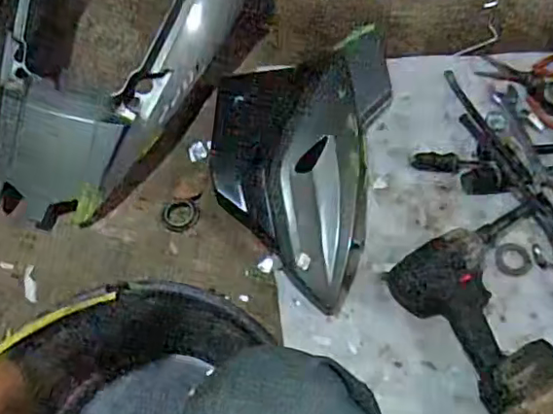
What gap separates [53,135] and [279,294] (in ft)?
1.191

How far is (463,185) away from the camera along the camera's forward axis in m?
0.786

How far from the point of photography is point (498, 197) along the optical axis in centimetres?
76.5

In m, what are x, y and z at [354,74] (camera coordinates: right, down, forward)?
(0.112, -0.190, 0.817)

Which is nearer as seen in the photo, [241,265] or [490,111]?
[241,265]

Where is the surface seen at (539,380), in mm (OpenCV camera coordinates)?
(281, 185, 610)

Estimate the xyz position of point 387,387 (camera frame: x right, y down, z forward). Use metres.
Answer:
(0.129, 0.209, 0.661)

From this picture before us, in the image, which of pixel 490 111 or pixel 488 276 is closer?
pixel 488 276

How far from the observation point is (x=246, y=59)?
0.825 metres

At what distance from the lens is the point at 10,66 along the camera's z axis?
2.469 feet

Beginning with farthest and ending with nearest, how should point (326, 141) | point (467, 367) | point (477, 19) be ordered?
1. point (477, 19)
2. point (326, 141)
3. point (467, 367)

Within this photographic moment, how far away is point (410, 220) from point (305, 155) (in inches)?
6.81

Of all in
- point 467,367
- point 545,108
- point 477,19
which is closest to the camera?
point 467,367

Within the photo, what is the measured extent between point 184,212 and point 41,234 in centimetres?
18.4

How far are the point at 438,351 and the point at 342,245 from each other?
0.169 meters

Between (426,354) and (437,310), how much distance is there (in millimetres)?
53

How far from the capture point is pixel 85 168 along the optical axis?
29.31 inches

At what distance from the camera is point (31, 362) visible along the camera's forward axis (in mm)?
488

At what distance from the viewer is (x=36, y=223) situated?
29.09 inches

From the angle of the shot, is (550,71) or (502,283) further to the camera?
(550,71)

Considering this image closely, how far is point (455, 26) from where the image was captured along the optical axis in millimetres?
901

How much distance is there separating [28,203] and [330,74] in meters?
0.444

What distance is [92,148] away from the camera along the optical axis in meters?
0.745
